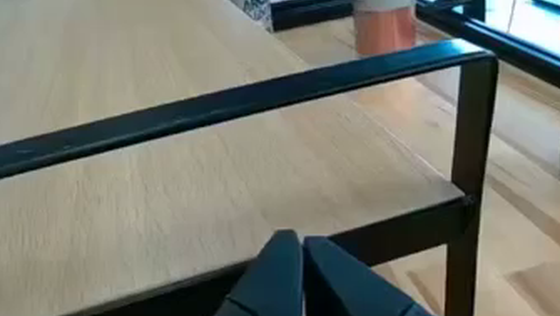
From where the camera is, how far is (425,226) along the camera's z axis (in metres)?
0.125

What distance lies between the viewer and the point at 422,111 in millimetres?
475

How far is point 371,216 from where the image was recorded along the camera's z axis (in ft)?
0.399

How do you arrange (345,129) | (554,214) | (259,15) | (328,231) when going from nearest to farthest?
(328,231), (345,129), (554,214), (259,15)

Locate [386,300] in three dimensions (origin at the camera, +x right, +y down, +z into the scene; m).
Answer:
(0.015, 0.020, 0.076)

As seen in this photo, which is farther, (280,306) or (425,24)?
(425,24)

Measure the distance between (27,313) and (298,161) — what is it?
0.073 metres

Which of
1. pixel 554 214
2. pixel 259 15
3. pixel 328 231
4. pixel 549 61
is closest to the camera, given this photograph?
pixel 328 231

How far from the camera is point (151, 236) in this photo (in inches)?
4.79

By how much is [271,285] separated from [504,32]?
586 mm

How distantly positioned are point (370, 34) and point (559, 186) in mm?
280

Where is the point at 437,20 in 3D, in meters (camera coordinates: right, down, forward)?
(0.197, -0.172, 0.688)

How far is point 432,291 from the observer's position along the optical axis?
11.58 inches

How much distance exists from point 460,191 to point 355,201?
0.080 feet

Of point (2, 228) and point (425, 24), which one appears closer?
point (2, 228)

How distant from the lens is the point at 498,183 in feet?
1.218

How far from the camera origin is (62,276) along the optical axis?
4.43 inches

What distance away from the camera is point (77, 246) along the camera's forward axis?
0.120 meters

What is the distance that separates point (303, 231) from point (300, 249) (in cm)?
2.3

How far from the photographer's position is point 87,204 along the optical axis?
0.134 meters

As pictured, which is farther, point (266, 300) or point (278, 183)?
point (278, 183)

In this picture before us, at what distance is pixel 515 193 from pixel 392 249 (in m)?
0.269

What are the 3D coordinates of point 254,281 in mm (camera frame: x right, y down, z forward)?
(-4, 19, 81)
